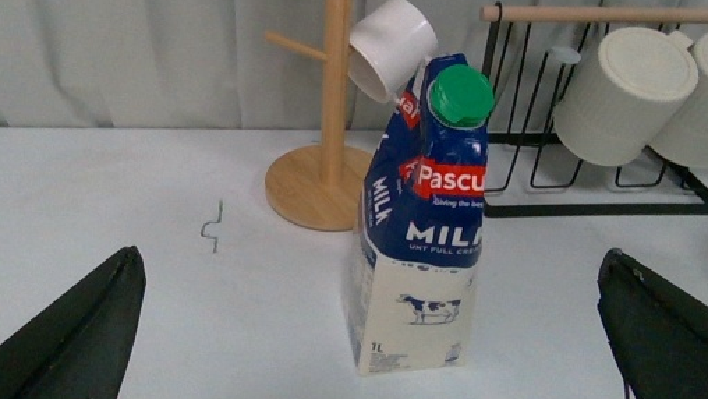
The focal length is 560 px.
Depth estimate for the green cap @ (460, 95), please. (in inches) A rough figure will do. 11 in
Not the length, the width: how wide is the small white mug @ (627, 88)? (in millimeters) 77 mm
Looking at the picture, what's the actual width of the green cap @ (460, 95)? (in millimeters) 31 mm
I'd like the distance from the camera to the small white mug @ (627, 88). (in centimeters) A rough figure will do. 41 cm
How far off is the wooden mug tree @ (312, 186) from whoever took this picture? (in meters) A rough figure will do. 0.53 m
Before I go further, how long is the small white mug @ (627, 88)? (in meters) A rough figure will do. 0.12 m
